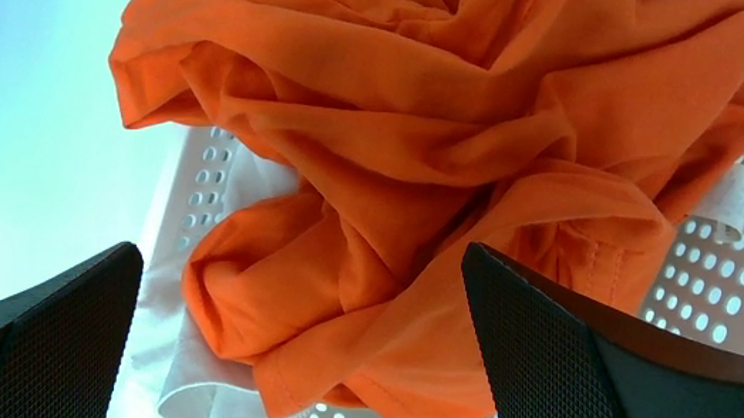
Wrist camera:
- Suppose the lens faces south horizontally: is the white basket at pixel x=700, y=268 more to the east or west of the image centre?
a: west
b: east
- a
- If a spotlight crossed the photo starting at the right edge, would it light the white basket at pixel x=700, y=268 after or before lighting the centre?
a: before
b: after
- a
